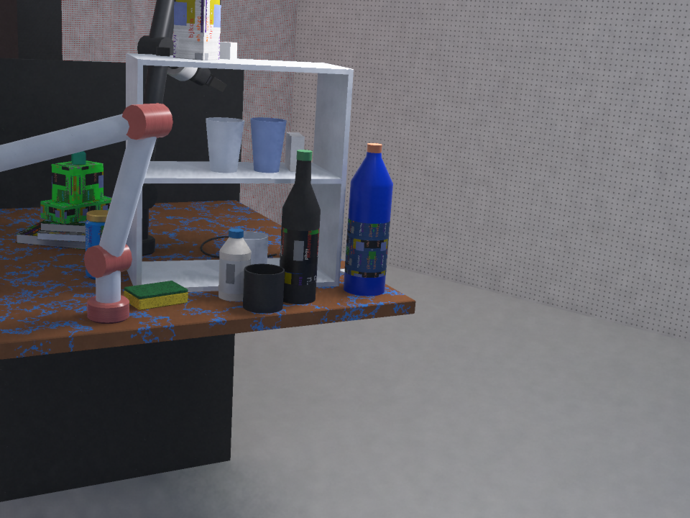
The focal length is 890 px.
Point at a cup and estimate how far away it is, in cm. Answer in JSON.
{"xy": [267, 143], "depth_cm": 184.3}
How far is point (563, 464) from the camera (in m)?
3.084
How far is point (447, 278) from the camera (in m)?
5.217
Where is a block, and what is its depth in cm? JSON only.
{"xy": [228, 50], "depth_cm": 185.5}
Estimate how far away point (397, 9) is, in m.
5.109
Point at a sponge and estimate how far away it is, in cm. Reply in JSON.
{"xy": [156, 295], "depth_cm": 169.3}
